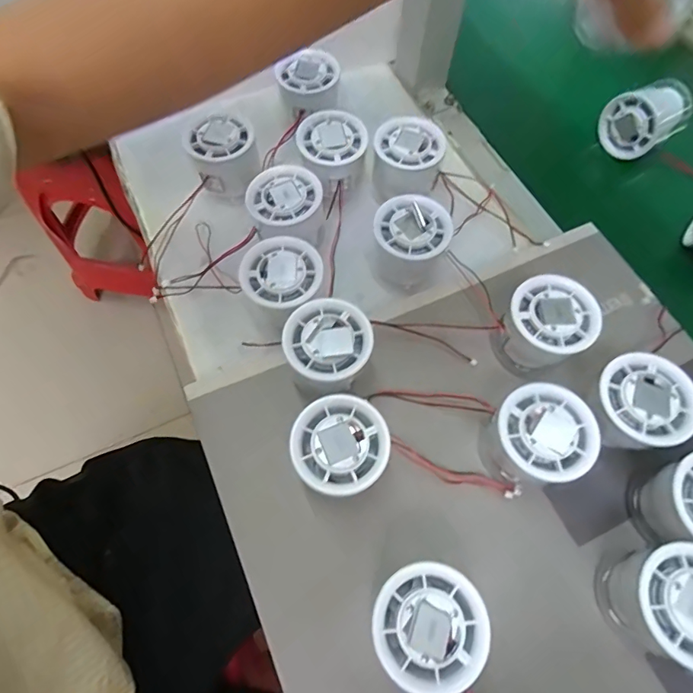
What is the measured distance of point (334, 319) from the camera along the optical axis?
0.298 m

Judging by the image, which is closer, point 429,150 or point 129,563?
point 429,150

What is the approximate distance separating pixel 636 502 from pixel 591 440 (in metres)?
0.074

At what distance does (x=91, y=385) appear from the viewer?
4.079ft

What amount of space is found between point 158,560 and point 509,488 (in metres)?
0.343

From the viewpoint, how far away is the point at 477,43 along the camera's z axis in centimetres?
49.2

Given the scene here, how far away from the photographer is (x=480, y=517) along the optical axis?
0.987 ft

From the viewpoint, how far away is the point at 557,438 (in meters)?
0.262

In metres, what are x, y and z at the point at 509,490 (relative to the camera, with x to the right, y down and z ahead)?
(0.108, 0.095, 0.298)

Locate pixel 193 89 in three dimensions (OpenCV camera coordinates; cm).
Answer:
(-8.1, -13.5, 23.6)

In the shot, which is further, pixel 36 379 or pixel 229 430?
pixel 36 379

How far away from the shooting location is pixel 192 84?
9.11 inches

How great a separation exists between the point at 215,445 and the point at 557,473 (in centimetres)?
22.0

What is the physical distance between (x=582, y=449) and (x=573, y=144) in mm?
447

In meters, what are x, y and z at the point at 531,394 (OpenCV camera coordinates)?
(0.114, 0.029, 0.277)

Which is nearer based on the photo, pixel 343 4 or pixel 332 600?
pixel 343 4

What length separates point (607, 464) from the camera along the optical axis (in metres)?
0.308

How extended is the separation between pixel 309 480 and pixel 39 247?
4.646 ft

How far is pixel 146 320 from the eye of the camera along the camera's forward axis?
127.2 cm

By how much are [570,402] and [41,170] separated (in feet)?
3.198

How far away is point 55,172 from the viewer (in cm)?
85.0

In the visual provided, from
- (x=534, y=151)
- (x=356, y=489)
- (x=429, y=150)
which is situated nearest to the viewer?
(x=356, y=489)

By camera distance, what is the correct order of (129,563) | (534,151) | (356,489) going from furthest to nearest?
(534,151) > (129,563) > (356,489)
